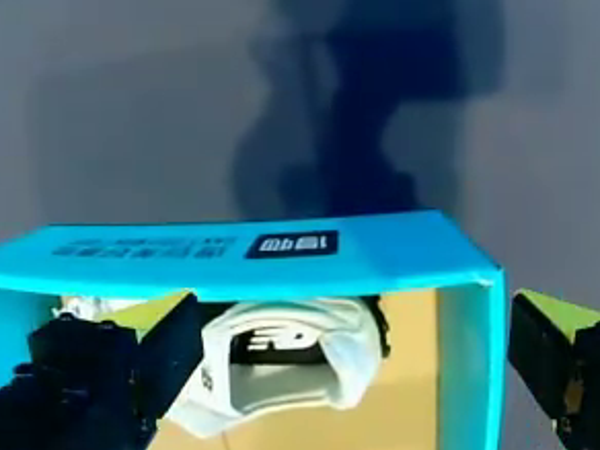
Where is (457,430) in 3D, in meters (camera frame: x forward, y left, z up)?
(0.310, -0.118, -0.173)

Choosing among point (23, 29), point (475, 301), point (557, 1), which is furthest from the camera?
point (23, 29)

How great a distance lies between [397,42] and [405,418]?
34.0 centimetres

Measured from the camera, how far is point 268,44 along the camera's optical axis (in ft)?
1.041

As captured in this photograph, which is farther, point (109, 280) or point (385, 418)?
point (385, 418)

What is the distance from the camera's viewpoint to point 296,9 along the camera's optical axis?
309 mm

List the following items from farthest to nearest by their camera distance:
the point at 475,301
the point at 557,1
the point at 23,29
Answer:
1. the point at 23,29
2. the point at 557,1
3. the point at 475,301

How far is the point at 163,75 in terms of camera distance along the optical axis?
0.332 metres

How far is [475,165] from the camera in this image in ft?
1.064

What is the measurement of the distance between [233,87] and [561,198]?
0.956 ft

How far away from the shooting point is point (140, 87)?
1.102 feet

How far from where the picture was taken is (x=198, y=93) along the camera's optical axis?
0.332 m

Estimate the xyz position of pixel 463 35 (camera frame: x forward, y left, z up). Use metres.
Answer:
(0.301, -0.128, 0.146)

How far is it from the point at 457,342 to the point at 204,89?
0.271 metres

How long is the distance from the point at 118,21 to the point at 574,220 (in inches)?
17.21

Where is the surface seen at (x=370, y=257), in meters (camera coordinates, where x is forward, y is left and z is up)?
(0.242, -0.039, -0.019)

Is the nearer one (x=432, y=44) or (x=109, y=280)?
(x=109, y=280)

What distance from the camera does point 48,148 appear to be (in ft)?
1.177

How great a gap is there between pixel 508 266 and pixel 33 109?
0.456 meters

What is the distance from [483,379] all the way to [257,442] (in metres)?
0.266

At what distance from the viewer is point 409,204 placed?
33.7 centimetres

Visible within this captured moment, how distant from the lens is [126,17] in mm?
323

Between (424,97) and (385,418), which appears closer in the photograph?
(424,97)
